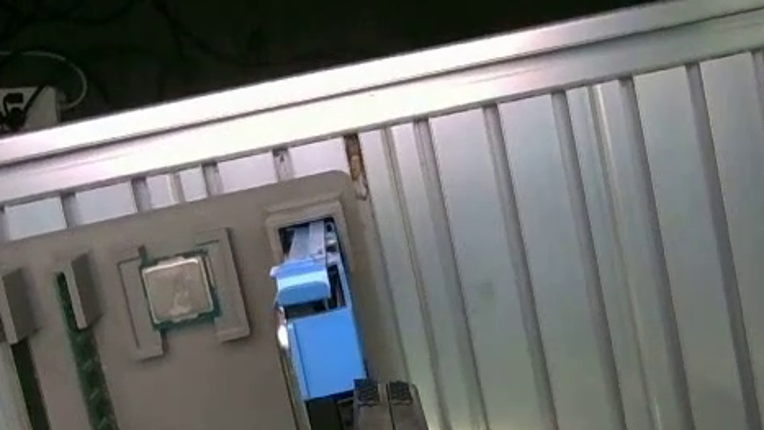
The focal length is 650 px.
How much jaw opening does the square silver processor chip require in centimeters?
3.3 centimetres
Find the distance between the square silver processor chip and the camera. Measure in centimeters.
34.0 centimetres
